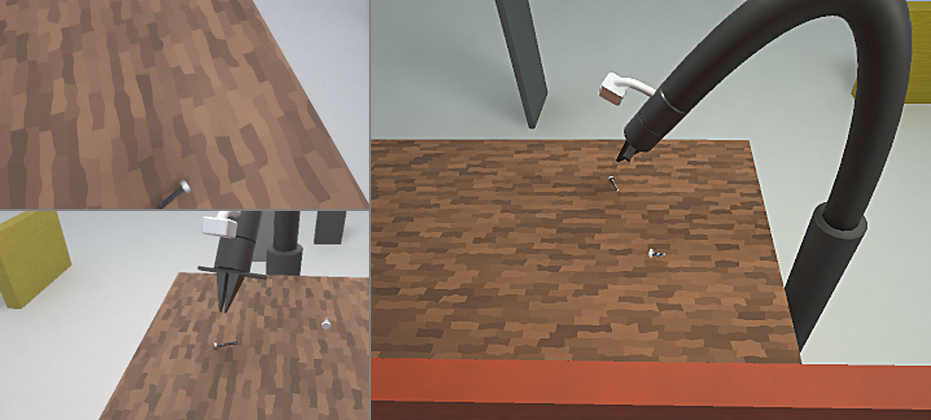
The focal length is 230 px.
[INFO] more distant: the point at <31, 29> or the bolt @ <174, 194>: the point at <31, 29>
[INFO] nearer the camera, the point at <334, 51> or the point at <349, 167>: the point at <349, 167>
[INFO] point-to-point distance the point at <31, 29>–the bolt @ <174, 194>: 0.237 m
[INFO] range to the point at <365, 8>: 1.423 m
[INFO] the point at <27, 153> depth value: 0.193 m
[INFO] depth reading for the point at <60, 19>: 0.258 m
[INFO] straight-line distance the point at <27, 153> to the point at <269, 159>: 0.208 m
